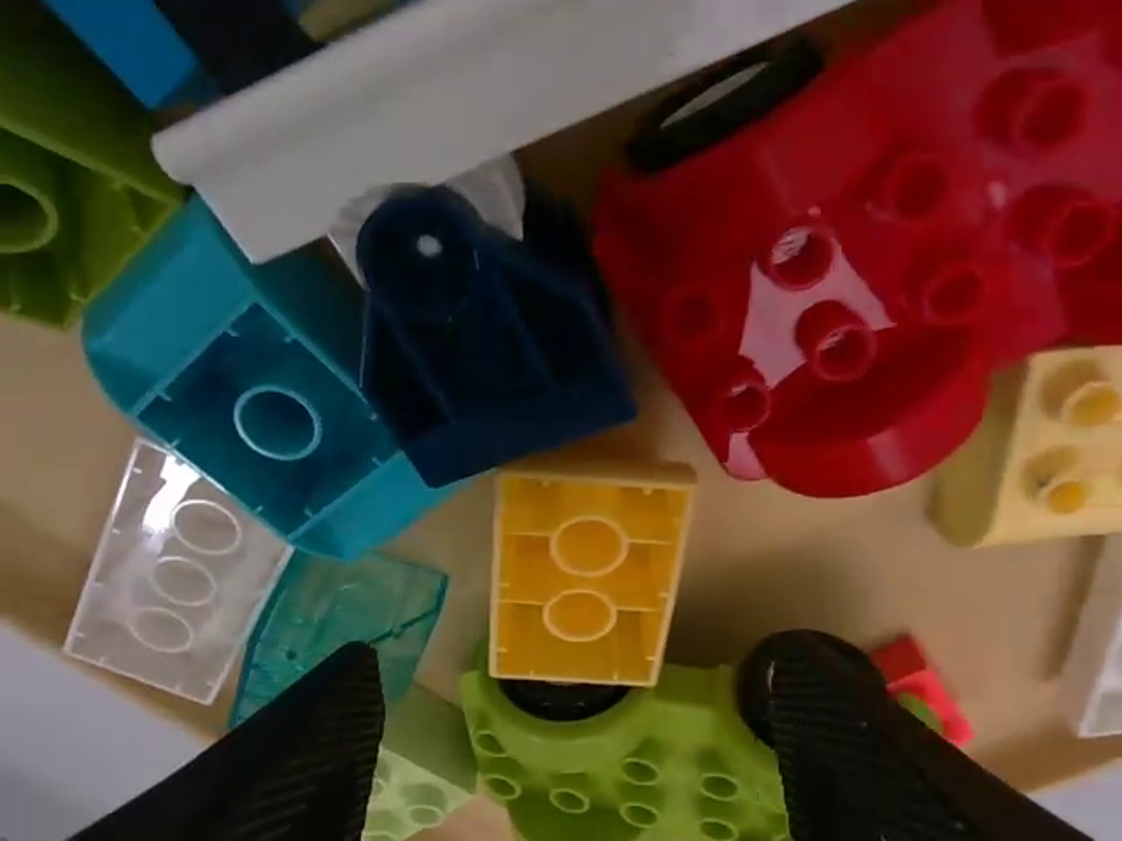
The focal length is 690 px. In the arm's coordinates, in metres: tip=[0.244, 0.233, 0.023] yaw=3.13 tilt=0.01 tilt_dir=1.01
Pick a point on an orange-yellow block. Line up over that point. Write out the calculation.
Orange-yellow block: at (588, 575)
Spot straight below the gripper: (579, 556)
Offset right in the picture ≈ 0.001 m
Offset up in the picture ≈ -0.005 m
Picture right, in the arm's axes = (cos(yaw), sin(yaw)) = (cos(3.13), sin(3.13)) = (-1.000, 0.012)
Picture up, in the arm's axes = (-sin(yaw), cos(yaw)) = (-0.012, -1.000)
Move = offset right × picture right + offset up × picture up = 0.001 × (-1.000, 0.012) + (-0.005) × (-0.012, -1.000) = (-0.001, 0.005) m
Target = tip + move = (0.244, 0.233) + (-0.001, 0.005) = (0.243, 0.238) m
Length of the move = √((-0.001)² + 0.005²) = 0.005 m
Lined up to begin with (within 0.02 m)? 0.005 < 0.02, so yes
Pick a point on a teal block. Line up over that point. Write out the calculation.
Teal block: at (265, 412)
Spot straight below the gripper: (579, 556)
Offset right in the picture ≈ -0.047 m
Offset up in the picture ≈ 0.029 m
Picture right, in the arm's axes = (cos(yaw), sin(yaw)) = (cos(3.13), sin(3.13)) = (-1.000, 0.012)
Picture up, in the arm's axes = (-sin(yaw), cos(yaw)) = (-0.012, -1.000)
Move = offset right × picture right + offset up × picture up = -0.047 × (-1.000, 0.012) + 0.029 × (-0.012, -1.000) = (0.047, -0.030) m
Target = tip + move = (0.244, 0.233) + (0.047, -0.030) = (0.291, 0.203) m
Length of the move = √(0.047² + (-0.030)²) = 0.056 m
Lined up to begin with (within 0.02 m)? 0.056 ≥ 0.02, so no
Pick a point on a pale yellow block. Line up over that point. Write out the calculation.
Pale yellow block: at (1052, 447)
Spot straight below the gripper: (579, 556)
Offset right in the picture ≈ 0.076 m
Offset up in the picture ≈ 0.021 m
Picture right, in the arm's axes = (cos(yaw), sin(yaw)) = (cos(3.13), sin(3.13)) = (-1.000, 0.012)
Picture up, in the arm's axes = (-sin(yaw), cos(yaw)) = (-0.012, -1.000)
Move = offset right × picture right + offset up × picture up = 0.076 × (-1.000, 0.012) + 0.021 × (-0.012, -1.000) = (-0.076, -0.020) m
Target = tip + move = (0.244, 0.233) + (-0.076, -0.020) = (0.168, 0.213) m
Length of the move = √((-0.076)² + (-0.020)²) = 0.079 m
Lined up to begin with (within 0.02 m)? 0.079 ≥ 0.02, so no
